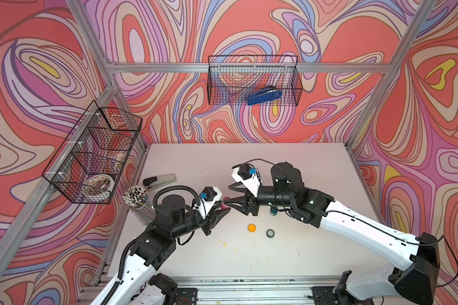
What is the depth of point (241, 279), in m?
0.815
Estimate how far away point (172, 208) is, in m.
0.527
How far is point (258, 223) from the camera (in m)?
0.930
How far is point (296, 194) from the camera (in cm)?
53.1
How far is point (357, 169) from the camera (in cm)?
118.2
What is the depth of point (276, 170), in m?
0.541
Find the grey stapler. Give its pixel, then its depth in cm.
(165, 178), 105.8 cm
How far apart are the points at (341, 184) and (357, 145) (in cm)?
29.7
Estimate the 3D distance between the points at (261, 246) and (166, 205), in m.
0.486
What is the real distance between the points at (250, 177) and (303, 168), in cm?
64.5
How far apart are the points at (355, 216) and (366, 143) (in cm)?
77.9
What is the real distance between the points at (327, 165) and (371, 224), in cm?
71.4
